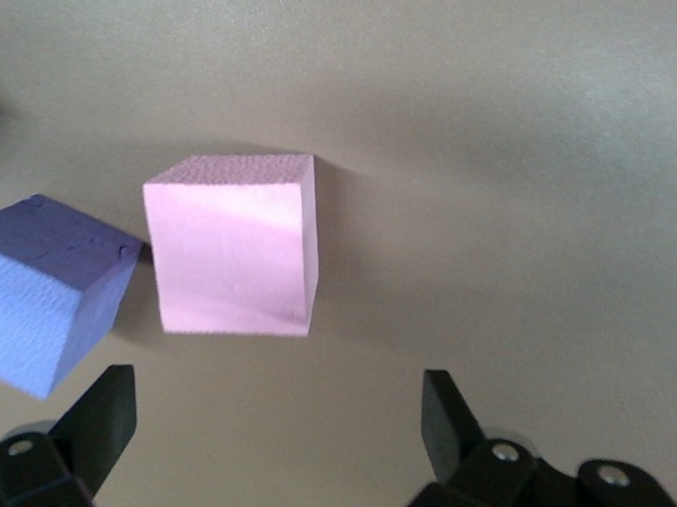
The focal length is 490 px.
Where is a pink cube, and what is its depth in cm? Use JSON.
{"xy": [233, 242], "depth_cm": 18.8}
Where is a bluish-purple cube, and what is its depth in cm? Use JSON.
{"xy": [29, 293], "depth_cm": 19.9}
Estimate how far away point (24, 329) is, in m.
0.20
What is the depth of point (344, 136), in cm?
23.0
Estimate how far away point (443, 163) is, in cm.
23.0
